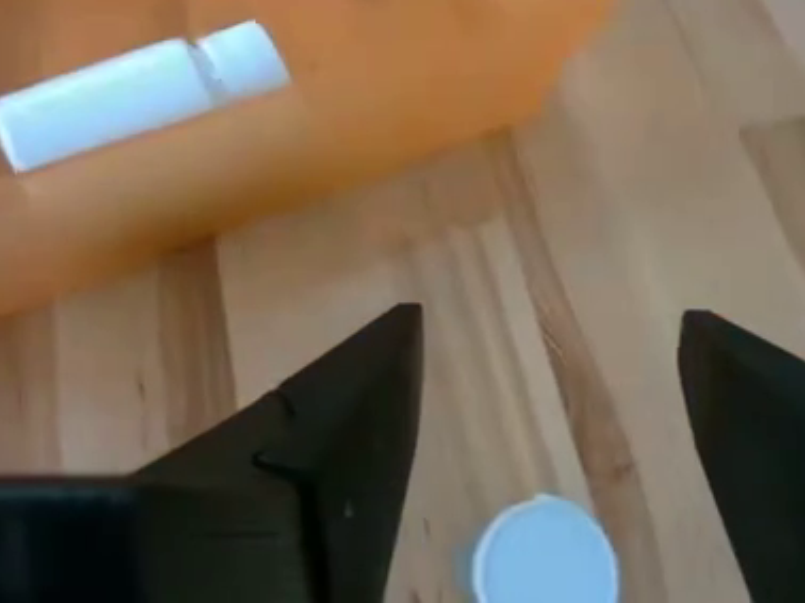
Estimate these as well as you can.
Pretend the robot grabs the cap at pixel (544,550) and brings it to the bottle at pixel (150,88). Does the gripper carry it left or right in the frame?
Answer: Left.
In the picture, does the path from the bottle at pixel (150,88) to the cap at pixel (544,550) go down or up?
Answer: Down.
